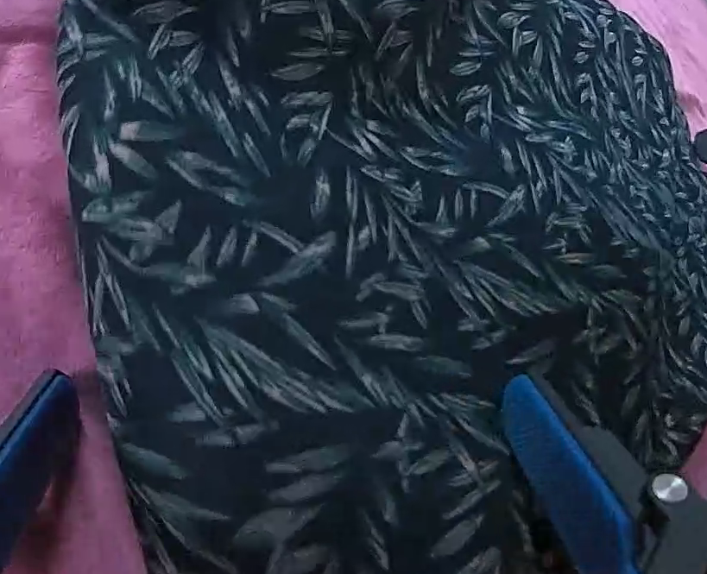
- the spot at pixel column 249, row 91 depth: 11.6 cm
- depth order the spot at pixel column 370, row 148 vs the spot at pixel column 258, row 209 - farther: the spot at pixel column 370, row 148
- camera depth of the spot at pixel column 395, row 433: 10.4 cm
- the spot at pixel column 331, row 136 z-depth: 12.4 cm
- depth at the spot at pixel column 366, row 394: 10.4 cm
